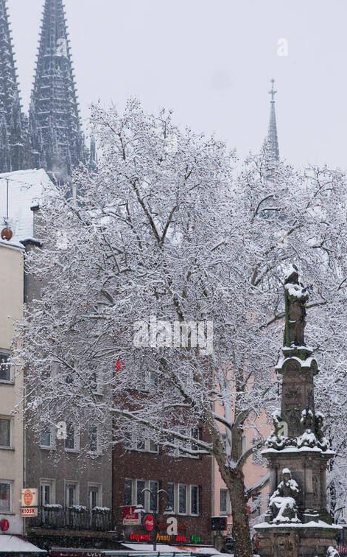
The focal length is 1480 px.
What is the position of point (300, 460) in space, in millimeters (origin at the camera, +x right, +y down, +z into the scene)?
(3145, 4474, 36200)

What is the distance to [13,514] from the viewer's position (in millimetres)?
60729

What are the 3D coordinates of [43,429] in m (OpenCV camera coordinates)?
(-4.51, 5.20, 50.77)

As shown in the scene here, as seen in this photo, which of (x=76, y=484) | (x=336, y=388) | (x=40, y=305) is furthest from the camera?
(x=76, y=484)

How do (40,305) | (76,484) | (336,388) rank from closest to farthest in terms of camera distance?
(336,388) < (40,305) < (76,484)

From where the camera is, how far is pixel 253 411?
45.5m

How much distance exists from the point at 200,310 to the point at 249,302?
1.55 m

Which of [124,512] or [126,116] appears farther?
[124,512]

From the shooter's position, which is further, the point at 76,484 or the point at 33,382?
the point at 76,484

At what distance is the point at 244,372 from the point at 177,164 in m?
6.68

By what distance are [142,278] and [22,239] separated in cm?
2178

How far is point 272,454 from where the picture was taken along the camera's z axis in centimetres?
3649

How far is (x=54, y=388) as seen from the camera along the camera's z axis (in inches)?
1788

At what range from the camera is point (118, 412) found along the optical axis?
150 ft

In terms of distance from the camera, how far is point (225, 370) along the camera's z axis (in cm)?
4597

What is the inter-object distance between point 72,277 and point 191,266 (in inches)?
176

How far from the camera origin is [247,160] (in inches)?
1871

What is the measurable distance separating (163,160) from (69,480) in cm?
2324

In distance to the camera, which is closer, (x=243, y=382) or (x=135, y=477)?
(x=243, y=382)

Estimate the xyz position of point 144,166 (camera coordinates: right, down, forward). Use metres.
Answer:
(-0.89, -3.40, 44.98)

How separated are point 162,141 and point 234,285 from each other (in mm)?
5355

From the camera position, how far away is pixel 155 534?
67462 millimetres

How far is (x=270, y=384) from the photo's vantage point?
44.2 m
